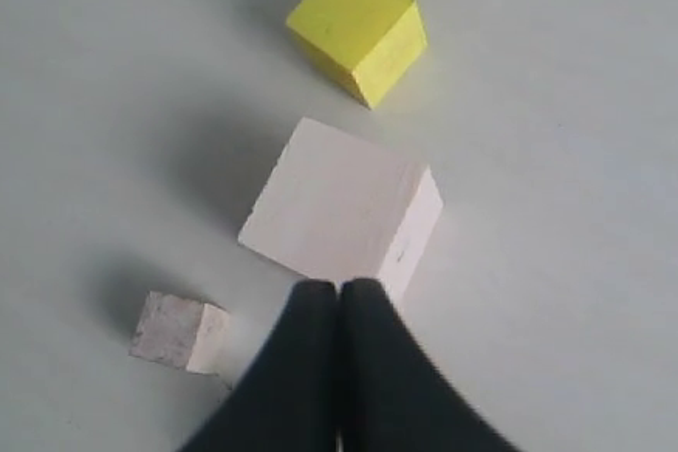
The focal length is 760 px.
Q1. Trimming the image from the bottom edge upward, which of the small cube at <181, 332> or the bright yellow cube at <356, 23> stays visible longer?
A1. the bright yellow cube

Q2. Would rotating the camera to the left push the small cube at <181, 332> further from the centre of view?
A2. no

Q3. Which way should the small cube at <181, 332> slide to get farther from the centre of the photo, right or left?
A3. left

